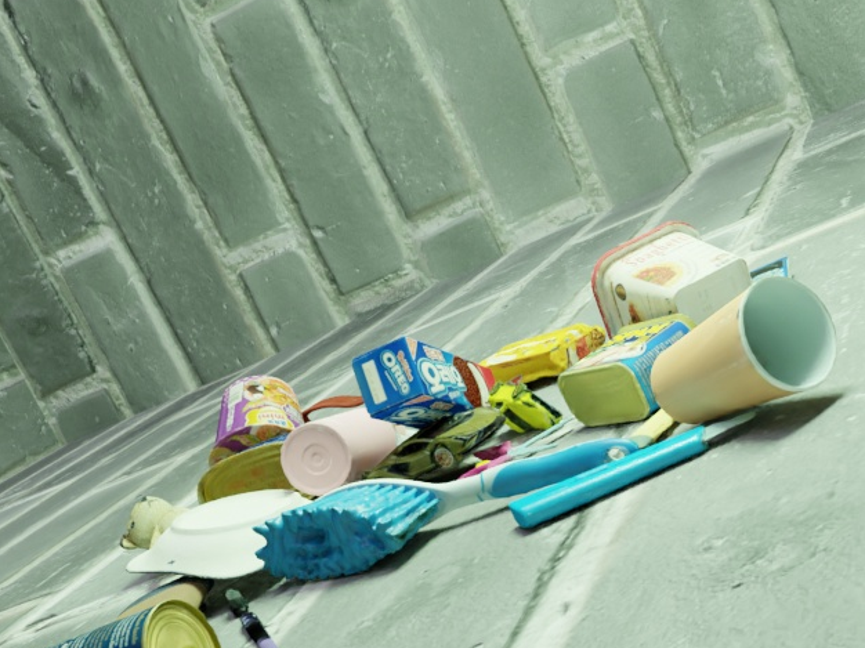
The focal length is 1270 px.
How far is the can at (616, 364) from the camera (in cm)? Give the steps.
Edge pixels: (569, 409), (691, 321)
Actual size across the line of sight ≈ 12.3 cm
Size in the image = √((691 − 569)² + (409 − 321)²) = 150 px
Distance = focal length × actual size ÷ size in the image = 1270 × 12.3 ÷ 150 = 104.1 cm
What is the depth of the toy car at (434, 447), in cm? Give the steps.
Edge pixels: (365, 478), (503, 416)
Actual size across the line of sight ≈ 13.2 cm
Size in the image = √((503 − 365)² + (478 − 416)²) = 151 px
Distance = focal length × actual size ÷ size in the image = 1270 × 13.2 ÷ 151 = 111.0 cm
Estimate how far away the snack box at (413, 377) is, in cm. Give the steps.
Edge pixels: (357, 382), (490, 382)
Actual size across the line of sight ≈ 12.0 cm
Size in the image = 490 − 357 = 133 px
Distance = focal length × actual size ÷ size in the image = 1270 × 12.0 ÷ 133 = 114.6 cm
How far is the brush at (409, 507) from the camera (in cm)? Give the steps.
Edge pixels: (280, 578), (616, 439)
Actual size across the line of sight ≈ 26.8 cm
Size in the image = √((616 − 280)² + (578 − 439)²) = 364 px
Distance = focal length × actual size ÷ size in the image = 1270 × 26.8 ÷ 364 = 93.5 cm
